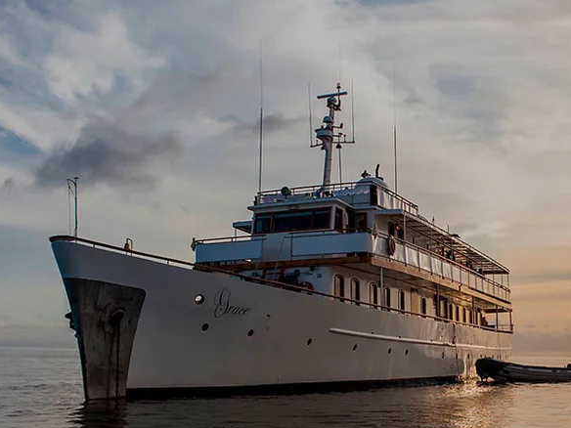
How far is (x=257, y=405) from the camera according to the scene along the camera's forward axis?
18507 millimetres

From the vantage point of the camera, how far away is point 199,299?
63.0 ft

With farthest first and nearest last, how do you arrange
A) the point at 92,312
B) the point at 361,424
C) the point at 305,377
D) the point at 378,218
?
the point at 378,218 > the point at 305,377 > the point at 92,312 > the point at 361,424

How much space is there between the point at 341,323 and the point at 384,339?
3.78 m

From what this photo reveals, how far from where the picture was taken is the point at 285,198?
2954cm

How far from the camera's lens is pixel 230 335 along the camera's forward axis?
65.5 feet

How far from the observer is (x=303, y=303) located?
2202 cm

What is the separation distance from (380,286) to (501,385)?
12.3m

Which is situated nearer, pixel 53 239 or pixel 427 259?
pixel 53 239

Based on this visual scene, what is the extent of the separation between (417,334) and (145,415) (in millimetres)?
16835

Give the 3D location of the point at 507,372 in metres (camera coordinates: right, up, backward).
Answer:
(10.77, -7.70, -36.27)

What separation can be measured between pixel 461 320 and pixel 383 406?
2050 centimetres

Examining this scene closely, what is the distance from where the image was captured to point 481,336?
40854 millimetres

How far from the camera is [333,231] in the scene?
1043 inches

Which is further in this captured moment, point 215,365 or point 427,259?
point 427,259

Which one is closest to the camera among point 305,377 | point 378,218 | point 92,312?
point 92,312

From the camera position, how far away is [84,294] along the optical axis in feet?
60.5

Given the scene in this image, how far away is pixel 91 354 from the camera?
18342 millimetres

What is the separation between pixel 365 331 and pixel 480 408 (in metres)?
5.60

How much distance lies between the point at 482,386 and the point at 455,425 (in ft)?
59.0

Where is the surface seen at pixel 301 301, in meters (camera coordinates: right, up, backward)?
(0.47, -2.55, -21.93)

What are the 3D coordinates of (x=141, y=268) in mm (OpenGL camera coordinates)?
(-3561, -1345, -18655)

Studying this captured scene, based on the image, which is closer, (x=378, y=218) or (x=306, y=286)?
(x=306, y=286)
